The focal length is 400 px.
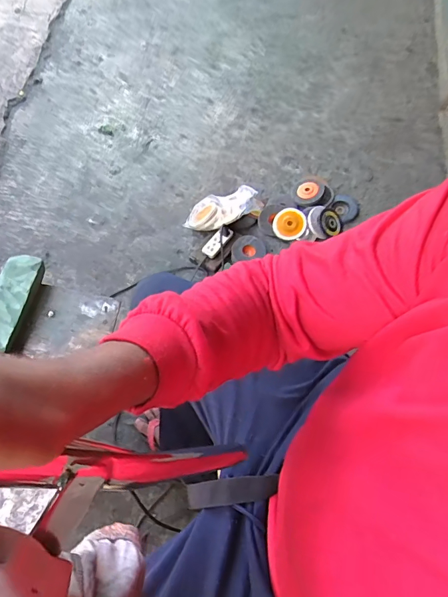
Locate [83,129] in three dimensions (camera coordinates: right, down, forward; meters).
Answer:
(-0.513, -0.599, 1.456)

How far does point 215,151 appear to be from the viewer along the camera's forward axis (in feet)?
4.651

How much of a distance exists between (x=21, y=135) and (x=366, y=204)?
47.35 inches

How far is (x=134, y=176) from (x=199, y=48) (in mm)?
649

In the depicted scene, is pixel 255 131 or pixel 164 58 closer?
pixel 255 131

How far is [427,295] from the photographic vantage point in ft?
0.825

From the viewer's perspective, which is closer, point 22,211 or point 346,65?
point 22,211

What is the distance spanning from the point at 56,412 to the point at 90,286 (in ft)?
3.540

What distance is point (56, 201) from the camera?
51.30 inches

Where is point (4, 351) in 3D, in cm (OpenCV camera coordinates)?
(-36.8, 9.0, 62.5)

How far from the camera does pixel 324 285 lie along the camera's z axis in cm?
30.2

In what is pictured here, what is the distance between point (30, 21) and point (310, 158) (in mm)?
1303

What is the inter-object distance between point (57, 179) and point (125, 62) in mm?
609

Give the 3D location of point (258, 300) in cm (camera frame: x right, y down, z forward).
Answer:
(2.6, 0.3, 33.0)

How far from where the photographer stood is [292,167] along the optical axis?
4.647 feet

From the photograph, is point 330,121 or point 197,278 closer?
point 197,278

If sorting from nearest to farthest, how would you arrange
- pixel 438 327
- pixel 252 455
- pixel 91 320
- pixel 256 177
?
pixel 438 327
pixel 252 455
pixel 91 320
pixel 256 177

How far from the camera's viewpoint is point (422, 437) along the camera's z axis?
223mm

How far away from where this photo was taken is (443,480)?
20.4cm

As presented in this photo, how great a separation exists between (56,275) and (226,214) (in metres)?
0.554

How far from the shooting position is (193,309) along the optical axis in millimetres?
291

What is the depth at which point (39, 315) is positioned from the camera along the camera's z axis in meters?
0.677

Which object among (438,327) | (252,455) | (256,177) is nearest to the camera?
(438,327)
